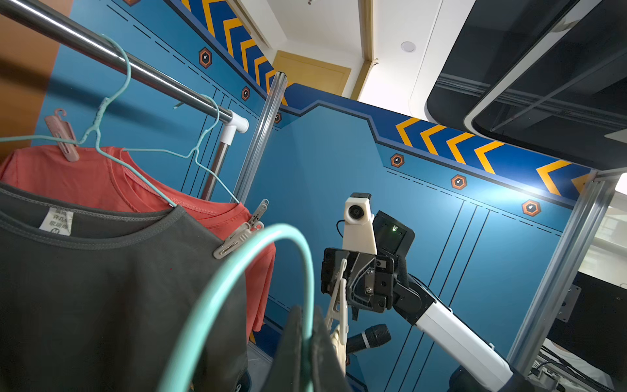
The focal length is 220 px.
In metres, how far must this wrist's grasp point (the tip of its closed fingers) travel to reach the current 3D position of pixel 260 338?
0.94

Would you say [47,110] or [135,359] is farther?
[47,110]

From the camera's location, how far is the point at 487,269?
0.65 meters

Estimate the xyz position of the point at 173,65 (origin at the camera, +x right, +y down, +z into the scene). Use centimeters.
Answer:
(-31.1, -27.7, 51.0)

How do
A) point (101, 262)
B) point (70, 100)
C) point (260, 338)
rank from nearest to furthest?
point (101, 262) < point (70, 100) < point (260, 338)

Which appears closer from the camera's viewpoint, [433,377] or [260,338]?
[433,377]

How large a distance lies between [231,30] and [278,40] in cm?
232.8

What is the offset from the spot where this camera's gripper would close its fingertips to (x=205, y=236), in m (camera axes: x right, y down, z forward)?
(-0.136, 0.005, 0.199)

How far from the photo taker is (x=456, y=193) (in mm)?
684

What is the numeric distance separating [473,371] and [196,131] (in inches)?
31.39

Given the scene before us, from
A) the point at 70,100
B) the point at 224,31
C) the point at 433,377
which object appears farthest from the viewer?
the point at 433,377

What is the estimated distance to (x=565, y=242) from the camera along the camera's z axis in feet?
1.93

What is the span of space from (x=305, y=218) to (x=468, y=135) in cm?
59.4

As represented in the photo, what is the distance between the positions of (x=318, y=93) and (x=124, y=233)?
0.75m

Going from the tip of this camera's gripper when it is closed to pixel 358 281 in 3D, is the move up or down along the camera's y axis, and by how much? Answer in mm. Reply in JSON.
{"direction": "down", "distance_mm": 57}

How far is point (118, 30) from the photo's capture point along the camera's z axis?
0.40 meters

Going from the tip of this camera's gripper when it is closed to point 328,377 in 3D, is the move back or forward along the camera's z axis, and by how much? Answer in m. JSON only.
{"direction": "back", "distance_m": 0.035}

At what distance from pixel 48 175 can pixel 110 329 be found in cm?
21.6

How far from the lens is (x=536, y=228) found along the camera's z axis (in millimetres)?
619

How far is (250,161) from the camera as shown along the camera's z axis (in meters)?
0.88

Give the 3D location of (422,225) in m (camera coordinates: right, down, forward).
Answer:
(0.375, 0.101, 0.709)

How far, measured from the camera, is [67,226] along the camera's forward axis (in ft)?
0.81

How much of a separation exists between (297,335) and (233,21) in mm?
754

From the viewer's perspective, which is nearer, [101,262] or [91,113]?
[101,262]

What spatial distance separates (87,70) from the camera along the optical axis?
386mm

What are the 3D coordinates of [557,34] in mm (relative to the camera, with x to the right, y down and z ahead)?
(1526, -896, 1330)

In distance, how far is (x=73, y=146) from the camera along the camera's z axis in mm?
311
